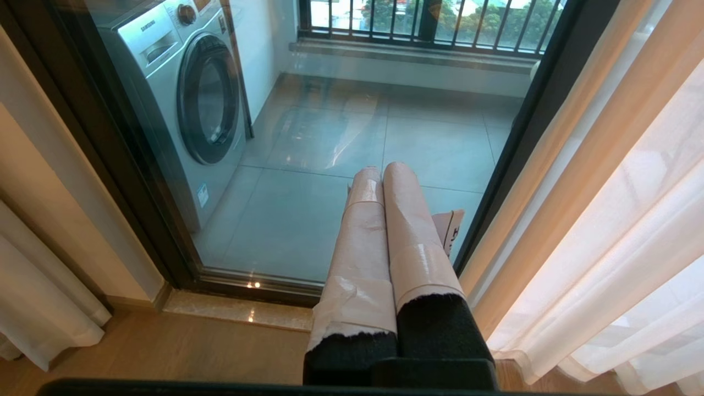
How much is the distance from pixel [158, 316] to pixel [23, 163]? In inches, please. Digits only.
27
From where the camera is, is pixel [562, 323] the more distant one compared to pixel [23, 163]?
Yep.
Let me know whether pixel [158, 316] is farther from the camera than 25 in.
Yep.
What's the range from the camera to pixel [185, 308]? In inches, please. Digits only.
50
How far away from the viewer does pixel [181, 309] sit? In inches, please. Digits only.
50
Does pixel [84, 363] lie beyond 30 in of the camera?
Yep.
